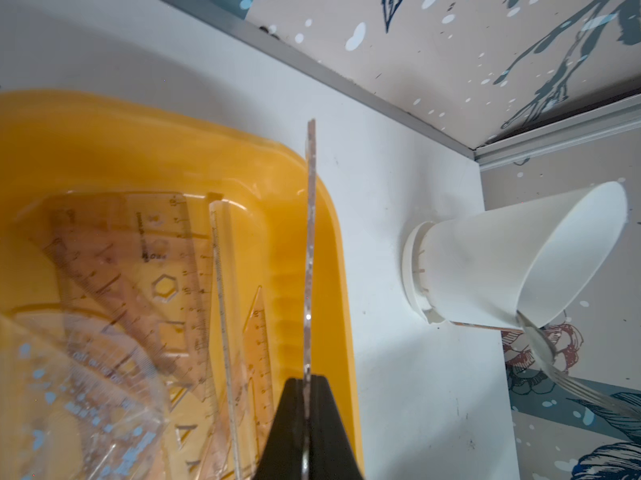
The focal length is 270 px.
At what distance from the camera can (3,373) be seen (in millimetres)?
106

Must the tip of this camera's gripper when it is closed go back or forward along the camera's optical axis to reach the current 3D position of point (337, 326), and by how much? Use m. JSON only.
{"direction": "forward", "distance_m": 0.065}

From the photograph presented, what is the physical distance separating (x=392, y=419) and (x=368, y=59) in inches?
14.66

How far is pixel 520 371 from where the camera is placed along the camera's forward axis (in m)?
0.59

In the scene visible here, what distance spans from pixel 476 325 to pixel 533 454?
486 mm

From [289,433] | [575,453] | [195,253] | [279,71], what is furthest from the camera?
[575,453]

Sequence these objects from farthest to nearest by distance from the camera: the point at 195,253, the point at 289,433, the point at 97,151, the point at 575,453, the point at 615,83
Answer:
the point at 575,453
the point at 615,83
the point at 195,253
the point at 97,151
the point at 289,433

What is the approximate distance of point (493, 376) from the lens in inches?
19.27

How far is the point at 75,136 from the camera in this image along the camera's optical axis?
99mm

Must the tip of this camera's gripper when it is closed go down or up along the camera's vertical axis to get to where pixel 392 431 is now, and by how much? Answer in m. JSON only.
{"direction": "down", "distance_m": 0.134}

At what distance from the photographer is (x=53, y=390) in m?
0.12

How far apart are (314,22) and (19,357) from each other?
311 millimetres

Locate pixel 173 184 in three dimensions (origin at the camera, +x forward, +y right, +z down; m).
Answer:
(0.153, -0.086, -0.031)

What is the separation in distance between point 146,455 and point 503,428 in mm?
580

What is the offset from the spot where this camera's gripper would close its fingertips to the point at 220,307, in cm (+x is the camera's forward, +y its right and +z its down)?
(7.5, -6.0, -0.8)

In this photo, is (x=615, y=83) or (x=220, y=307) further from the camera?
(x=615, y=83)

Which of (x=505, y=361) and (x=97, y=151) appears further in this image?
(x=505, y=361)

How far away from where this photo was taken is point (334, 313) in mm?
162

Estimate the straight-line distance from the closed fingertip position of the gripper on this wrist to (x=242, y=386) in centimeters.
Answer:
10.0

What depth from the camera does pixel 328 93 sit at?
274 mm

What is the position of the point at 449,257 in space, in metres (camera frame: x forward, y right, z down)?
(0.287, 0.133, 0.017)

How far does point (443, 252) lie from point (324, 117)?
18.1cm

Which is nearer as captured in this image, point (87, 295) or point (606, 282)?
point (87, 295)

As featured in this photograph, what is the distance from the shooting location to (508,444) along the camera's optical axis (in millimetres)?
499

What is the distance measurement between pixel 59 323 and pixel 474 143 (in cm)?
68.7

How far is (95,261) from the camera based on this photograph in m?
0.13

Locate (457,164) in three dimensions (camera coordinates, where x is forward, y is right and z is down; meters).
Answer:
(0.488, 0.241, -0.127)
